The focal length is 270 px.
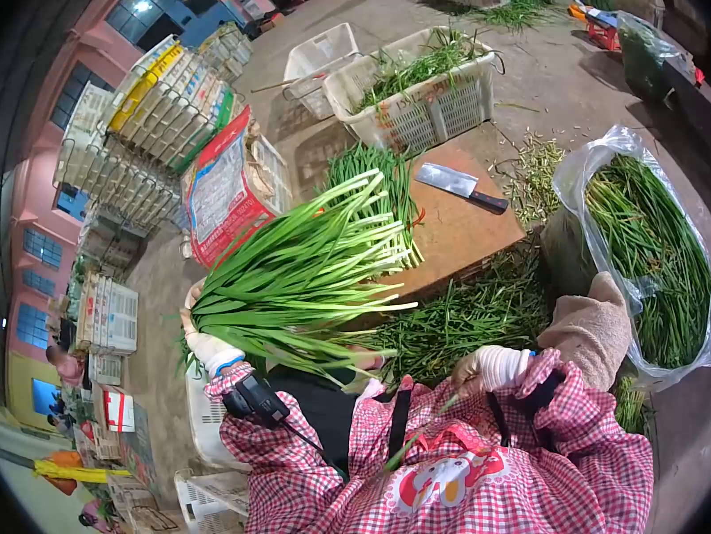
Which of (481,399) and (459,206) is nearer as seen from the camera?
(481,399)

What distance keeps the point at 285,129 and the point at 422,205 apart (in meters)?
1.404

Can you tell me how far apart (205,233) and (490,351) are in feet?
3.489

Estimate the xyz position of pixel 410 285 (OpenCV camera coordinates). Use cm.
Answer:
(12.8, 4.4, 63.2)

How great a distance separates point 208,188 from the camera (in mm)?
1037

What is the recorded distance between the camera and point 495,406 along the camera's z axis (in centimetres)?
40.9

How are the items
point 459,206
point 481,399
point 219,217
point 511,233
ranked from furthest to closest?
point 219,217 > point 459,206 > point 511,233 > point 481,399

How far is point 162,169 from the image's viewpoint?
1360 mm

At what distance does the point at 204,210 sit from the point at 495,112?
1372 mm

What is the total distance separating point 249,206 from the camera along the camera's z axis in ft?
3.039

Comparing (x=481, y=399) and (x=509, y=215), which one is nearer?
(x=481, y=399)

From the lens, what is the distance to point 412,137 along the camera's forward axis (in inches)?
39.75

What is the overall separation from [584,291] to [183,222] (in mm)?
1539

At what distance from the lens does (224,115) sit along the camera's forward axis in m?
1.359

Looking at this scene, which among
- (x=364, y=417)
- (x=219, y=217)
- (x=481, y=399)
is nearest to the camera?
(x=481, y=399)

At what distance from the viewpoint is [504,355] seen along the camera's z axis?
34.7cm

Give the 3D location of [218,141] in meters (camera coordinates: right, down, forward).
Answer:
(-0.770, -0.697, 1.278)

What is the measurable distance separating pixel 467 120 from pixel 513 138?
22.0 centimetres

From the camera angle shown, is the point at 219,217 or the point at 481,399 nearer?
the point at 481,399

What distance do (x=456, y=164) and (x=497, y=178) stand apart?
1.196 ft

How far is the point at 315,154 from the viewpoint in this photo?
1479 mm

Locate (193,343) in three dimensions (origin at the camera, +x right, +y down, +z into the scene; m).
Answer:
(-0.232, 0.110, 0.331)

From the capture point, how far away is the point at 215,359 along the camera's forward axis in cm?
30.7
